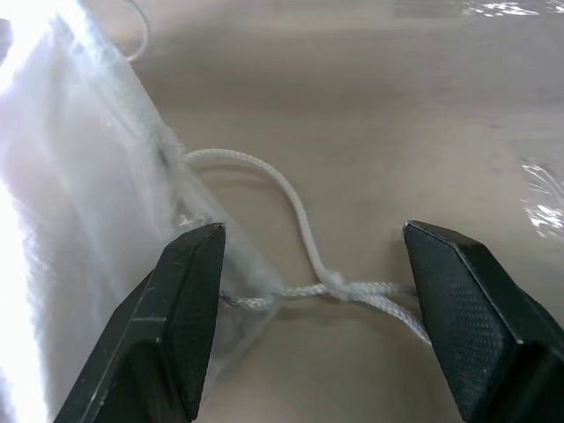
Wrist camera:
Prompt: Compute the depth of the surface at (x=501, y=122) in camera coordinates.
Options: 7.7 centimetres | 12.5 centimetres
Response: 12.5 centimetres

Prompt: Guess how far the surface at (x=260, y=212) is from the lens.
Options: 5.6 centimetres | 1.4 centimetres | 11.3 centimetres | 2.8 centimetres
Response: 11.3 centimetres

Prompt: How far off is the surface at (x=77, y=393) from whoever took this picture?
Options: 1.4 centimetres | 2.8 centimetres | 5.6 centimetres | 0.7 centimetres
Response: 5.6 centimetres

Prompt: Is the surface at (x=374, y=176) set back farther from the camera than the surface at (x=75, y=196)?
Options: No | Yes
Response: Yes

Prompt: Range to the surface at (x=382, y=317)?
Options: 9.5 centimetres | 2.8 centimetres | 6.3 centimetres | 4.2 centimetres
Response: 9.5 centimetres

